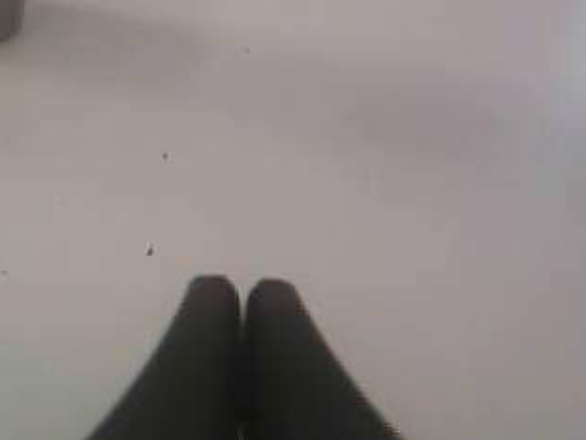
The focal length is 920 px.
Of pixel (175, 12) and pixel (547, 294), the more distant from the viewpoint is pixel (175, 12).
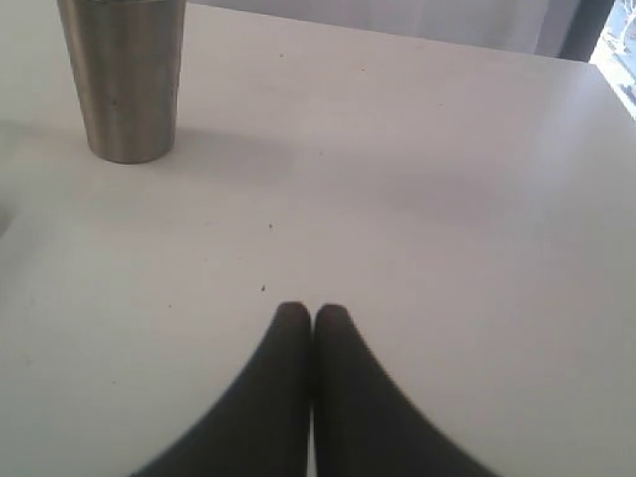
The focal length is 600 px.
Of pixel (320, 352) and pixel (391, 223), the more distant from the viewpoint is pixel (391, 223).
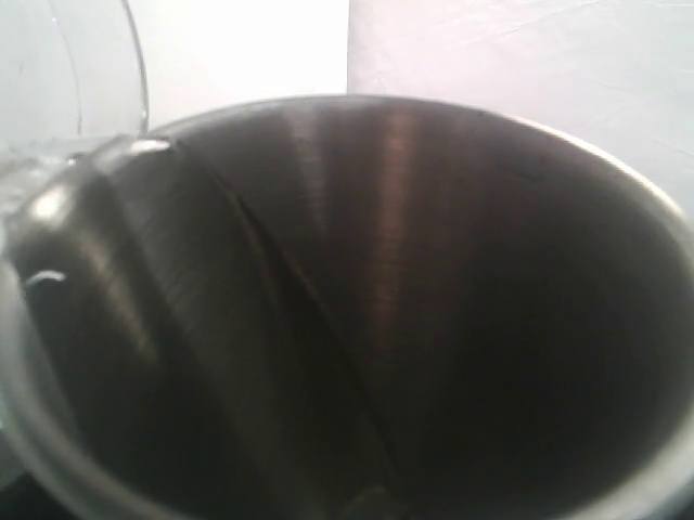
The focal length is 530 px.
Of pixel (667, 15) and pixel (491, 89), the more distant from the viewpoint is pixel (491, 89).
